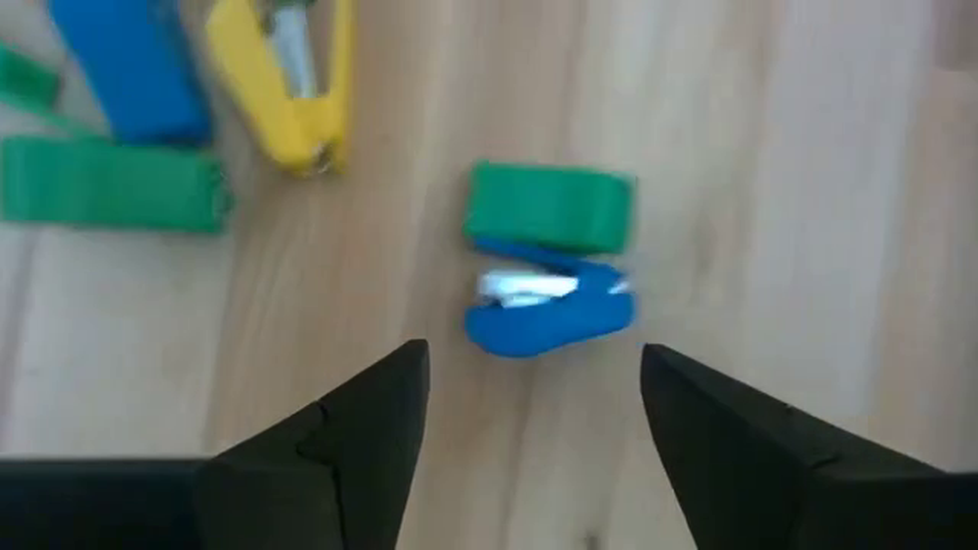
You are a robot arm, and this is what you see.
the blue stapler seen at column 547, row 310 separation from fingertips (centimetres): 1.2
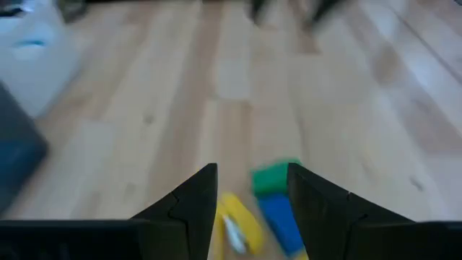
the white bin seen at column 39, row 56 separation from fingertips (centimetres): 26.0
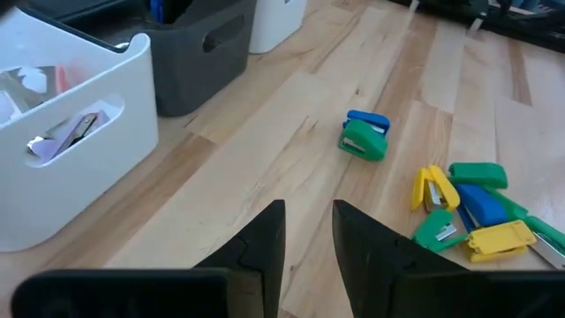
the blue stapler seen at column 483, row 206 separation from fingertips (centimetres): 15.8
